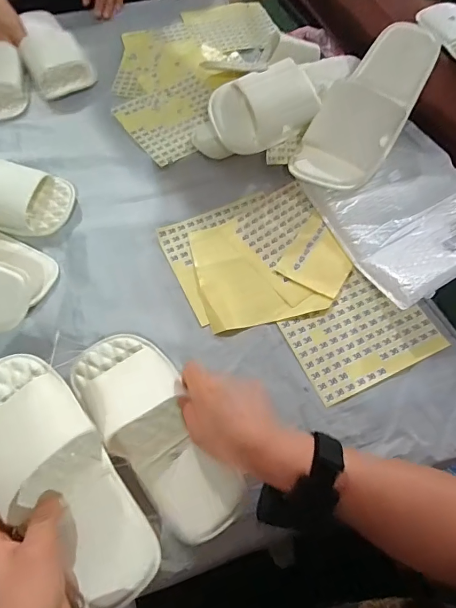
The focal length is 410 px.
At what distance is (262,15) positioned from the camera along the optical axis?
786mm

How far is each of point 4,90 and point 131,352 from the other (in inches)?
20.44

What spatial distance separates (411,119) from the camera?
0.60m

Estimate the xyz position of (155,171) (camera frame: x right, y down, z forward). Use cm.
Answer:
(-10.9, -19.8, 60.5)

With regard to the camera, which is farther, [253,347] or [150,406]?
[253,347]

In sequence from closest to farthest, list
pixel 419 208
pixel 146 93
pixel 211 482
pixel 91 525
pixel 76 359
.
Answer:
1. pixel 91 525
2. pixel 211 482
3. pixel 76 359
4. pixel 419 208
5. pixel 146 93

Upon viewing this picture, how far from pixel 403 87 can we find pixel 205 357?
1.552 ft

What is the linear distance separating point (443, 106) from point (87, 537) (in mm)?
659

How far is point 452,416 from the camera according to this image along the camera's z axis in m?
0.45

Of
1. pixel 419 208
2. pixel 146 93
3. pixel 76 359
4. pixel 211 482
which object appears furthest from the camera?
pixel 146 93

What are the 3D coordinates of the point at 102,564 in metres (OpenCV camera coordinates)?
(-0.107, 0.223, 0.346)

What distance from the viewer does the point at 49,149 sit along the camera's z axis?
628 mm

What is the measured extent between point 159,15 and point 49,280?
111.6cm

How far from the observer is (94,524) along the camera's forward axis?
1.166 ft

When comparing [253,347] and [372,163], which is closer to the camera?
[253,347]

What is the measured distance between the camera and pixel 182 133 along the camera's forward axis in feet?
2.11

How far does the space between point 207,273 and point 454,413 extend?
0.33 metres

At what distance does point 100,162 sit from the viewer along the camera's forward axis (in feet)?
2.00

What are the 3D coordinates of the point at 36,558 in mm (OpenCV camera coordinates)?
(-143, 190, 302)

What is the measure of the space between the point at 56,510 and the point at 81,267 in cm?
29.3

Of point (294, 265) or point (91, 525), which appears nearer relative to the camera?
point (91, 525)

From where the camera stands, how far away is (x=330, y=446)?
13.98 inches

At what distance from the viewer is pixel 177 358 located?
46.6 centimetres
